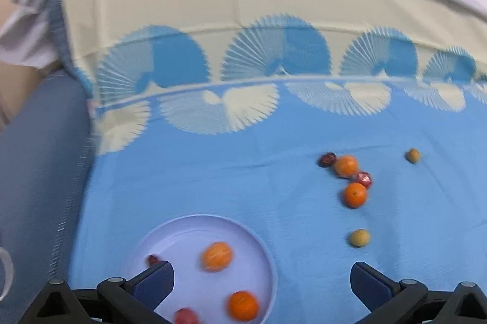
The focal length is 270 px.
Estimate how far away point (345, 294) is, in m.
0.315
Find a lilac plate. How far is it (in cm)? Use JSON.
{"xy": [179, 241], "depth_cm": 36.0}
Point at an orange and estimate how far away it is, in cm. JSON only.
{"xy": [242, 304], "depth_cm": 28.8}
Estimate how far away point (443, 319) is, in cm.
6.1
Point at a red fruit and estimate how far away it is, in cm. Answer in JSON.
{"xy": [185, 317], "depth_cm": 27.8}
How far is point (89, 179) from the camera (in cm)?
44.3
